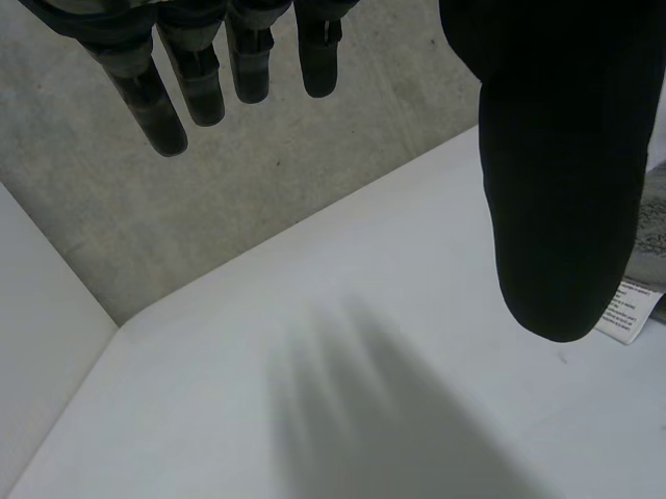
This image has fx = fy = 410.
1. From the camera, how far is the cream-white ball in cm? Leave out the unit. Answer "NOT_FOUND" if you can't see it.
NOT_FOUND
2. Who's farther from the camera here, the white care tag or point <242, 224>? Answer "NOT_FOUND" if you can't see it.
point <242, 224>
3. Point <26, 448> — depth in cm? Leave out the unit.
38.5
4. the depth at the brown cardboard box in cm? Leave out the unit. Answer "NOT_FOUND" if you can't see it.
NOT_FOUND
